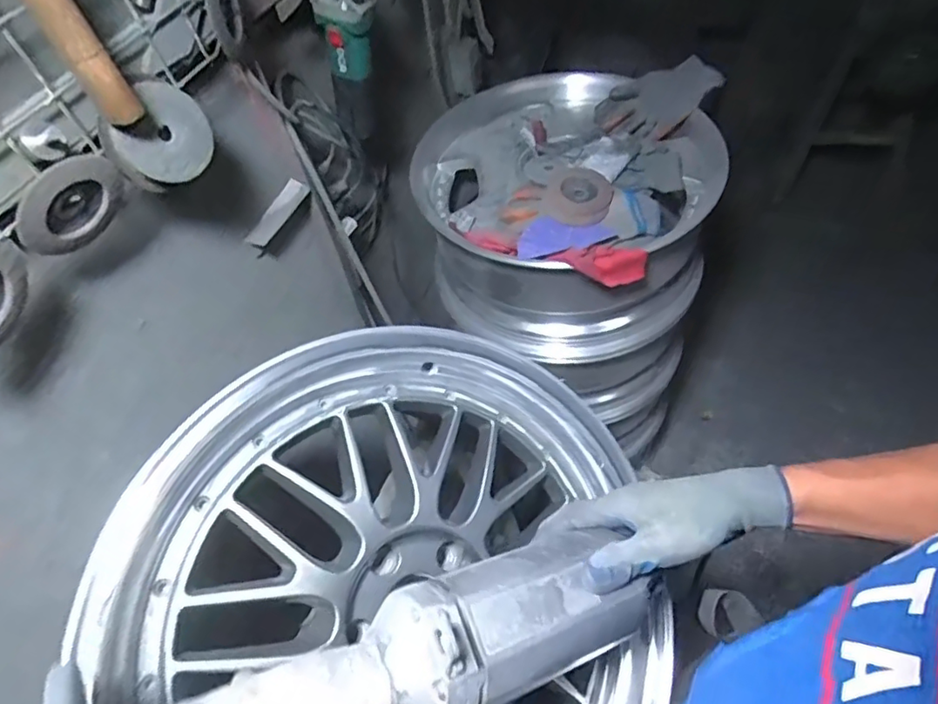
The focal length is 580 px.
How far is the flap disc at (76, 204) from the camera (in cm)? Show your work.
Endpoints: (18, 204), (121, 204)
Physical span ≈ 9.0 cm
Span in the image = 121 - 18 = 103 px
Depth = focal length * physical span / span in the image = 580 * 9.0 / 103 = 50.7 cm
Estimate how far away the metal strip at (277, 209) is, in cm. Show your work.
Endpoints: (303, 182), (254, 247)
Physical span ≈ 11.4 cm
Span in the image = sqrt((303 - 254)^2 + (247 - 182)^2) = 81 px
Depth = focal length * physical span / span in the image = 580 * 11.4 / 81 = 81.6 cm
